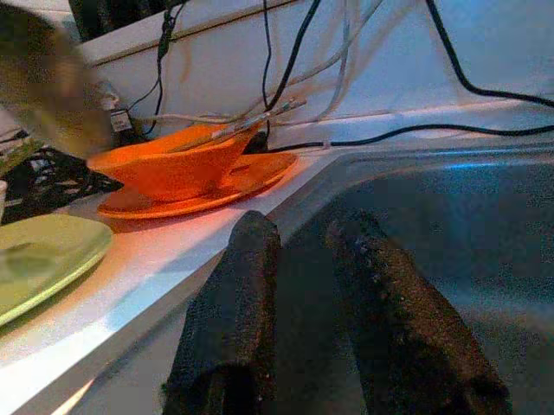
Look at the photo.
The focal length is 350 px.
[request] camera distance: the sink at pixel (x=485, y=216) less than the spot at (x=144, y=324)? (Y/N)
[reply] N
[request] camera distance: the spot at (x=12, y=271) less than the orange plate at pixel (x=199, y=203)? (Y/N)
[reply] Y
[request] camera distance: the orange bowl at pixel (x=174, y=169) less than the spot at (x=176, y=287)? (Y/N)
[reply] N
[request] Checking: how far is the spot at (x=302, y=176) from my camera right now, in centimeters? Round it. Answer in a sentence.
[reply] The camera is separated from the spot at (x=302, y=176) by 38 cm.
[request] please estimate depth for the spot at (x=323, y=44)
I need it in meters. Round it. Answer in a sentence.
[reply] The spot at (x=323, y=44) is at a depth of 0.43 m.
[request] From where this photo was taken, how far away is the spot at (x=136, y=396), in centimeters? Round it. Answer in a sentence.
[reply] The distance between the lens and the spot at (x=136, y=396) is 14 cm.
